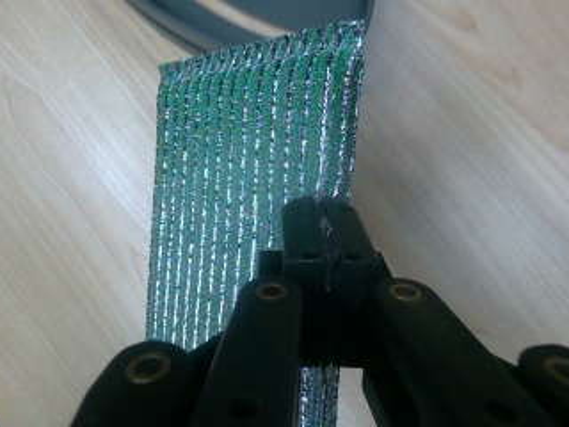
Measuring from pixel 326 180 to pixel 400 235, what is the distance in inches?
4.29

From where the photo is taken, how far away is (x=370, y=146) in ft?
0.694

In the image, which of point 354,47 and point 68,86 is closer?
point 354,47

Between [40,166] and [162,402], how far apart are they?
0.710 ft

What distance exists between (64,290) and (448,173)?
0.225 m

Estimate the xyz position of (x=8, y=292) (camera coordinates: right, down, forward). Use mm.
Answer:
(-161, 46, 219)

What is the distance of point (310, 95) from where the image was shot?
117 millimetres

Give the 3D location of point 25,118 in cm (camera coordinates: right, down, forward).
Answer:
(-15.1, -5.6, 22.0)

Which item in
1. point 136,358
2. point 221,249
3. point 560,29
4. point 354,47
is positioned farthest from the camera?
point 560,29

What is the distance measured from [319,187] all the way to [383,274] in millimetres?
44

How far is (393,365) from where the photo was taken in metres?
0.065

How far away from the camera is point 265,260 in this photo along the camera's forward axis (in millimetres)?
93

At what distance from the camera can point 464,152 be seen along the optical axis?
0.209 metres

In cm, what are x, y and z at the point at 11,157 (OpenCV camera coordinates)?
(-16.0, -3.3, 22.1)

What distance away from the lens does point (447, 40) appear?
8.29 inches

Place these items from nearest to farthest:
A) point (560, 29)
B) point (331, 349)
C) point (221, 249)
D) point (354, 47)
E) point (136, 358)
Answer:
point (136, 358)
point (331, 349)
point (354, 47)
point (221, 249)
point (560, 29)

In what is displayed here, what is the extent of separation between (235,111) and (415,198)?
11.7 centimetres

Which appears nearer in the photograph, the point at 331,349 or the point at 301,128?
the point at 331,349

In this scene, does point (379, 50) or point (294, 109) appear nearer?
point (294, 109)

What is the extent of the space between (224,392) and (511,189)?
20.7 cm

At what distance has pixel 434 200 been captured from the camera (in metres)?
0.210

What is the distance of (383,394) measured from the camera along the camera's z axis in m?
0.070

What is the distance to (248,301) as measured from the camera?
7.2cm
